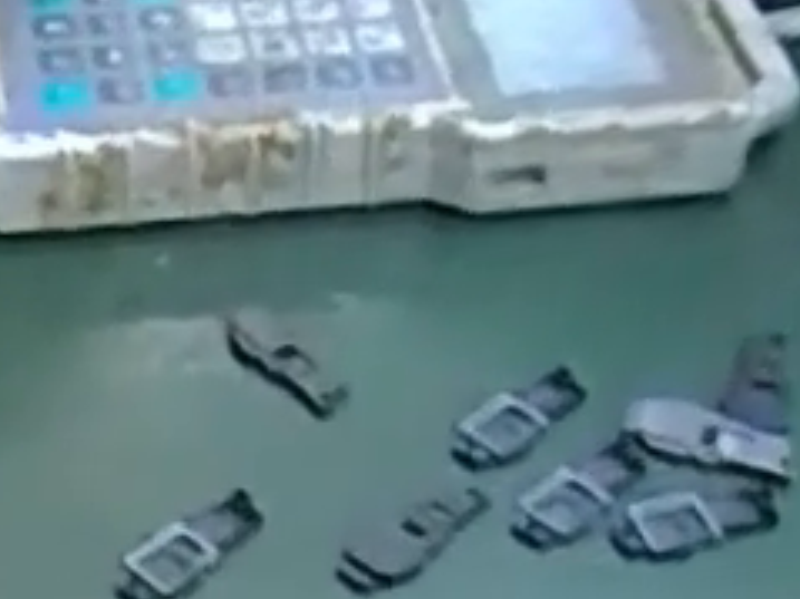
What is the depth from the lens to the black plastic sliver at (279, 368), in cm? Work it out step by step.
Opposite edges: (224, 321), (341, 405)
Physical size across the line of sight ≈ 3.6 cm
Apparent size = √((341 - 224)² + (405 - 321)²) = 144 px
Focal length ≈ 1940 px
Distance from the camera = focal length · physical size / apparent size = 1940 · 3.6 / 144 = 48.5 cm
